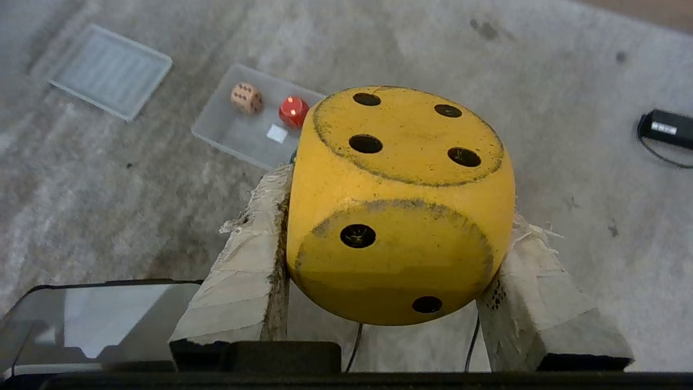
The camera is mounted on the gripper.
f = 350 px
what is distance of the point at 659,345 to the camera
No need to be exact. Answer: 61 cm.
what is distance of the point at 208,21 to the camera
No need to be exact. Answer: 88 cm.
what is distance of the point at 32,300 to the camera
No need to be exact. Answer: 45 cm.
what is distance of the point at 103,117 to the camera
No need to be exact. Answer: 82 cm.
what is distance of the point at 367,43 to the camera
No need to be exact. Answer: 82 cm.
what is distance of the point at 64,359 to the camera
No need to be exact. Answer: 42 cm.
